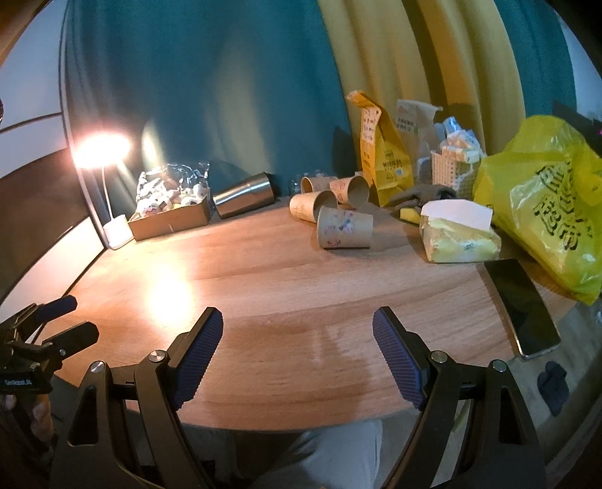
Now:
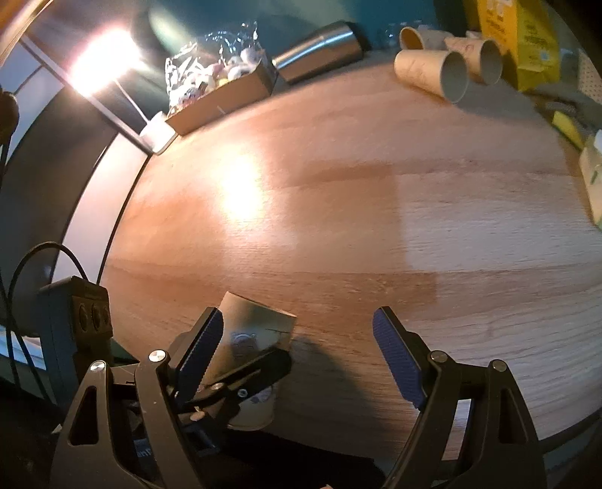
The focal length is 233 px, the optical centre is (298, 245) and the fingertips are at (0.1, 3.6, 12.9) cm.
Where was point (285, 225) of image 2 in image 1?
[205, 298]
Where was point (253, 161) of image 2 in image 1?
[190, 264]
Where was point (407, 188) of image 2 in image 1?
[284, 274]
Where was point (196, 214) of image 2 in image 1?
[145, 291]
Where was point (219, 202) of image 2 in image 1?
[162, 284]
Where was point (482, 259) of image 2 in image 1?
[331, 299]
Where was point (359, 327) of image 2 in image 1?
[250, 342]
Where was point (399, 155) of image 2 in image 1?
[282, 259]
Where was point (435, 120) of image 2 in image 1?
[310, 238]
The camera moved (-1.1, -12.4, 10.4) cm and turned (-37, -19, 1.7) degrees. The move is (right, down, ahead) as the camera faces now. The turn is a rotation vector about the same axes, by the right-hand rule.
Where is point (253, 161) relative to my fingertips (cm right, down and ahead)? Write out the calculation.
Same point in image 1: (190, 264)
Lens distortion: too large to triangulate
Estimated depth ≈ 29.7 cm
Right of the camera ≈ -6.1 cm
Down from the camera ≈ -11.4 cm
From the fingertips = (right, down, depth) - fingertips = (-6.1, -11.4, 29.7) - (0.1, 3.6, 12.9) = (-6.2, -15.0, 16.8) cm
Would the fingertips close on that exact spot? no
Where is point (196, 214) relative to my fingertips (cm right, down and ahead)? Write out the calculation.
Same point in image 1: (145, 291)
Lens distortion: too large to triangulate
Estimated depth ≈ 30.4 cm
Right of the camera ≈ -14.4 cm
Down from the camera ≈ -4.5 cm
From the fingertips = (right, down, depth) - fingertips = (-14.4, -4.5, 30.4) - (0.1, 3.6, 12.9) = (-14.5, -8.1, 17.5) cm
Would the fingertips close on that exact spot? no
